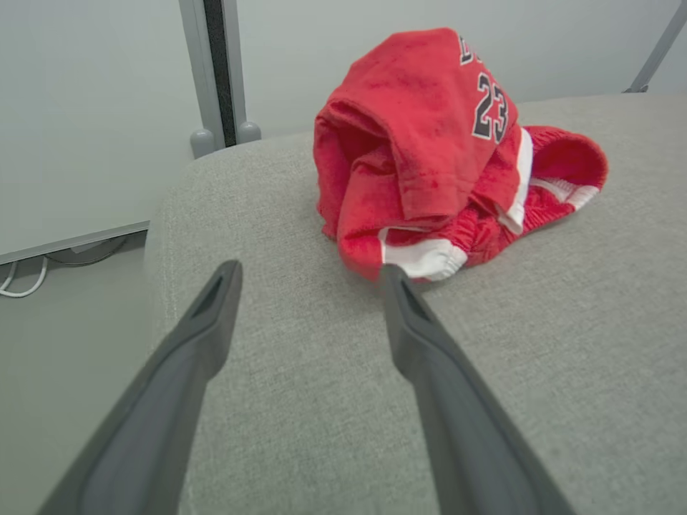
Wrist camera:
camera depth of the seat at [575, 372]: 178mm
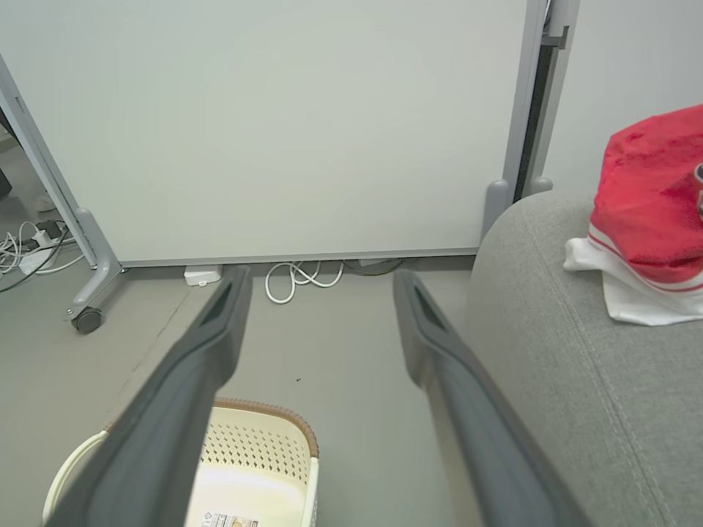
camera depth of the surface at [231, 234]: 841mm
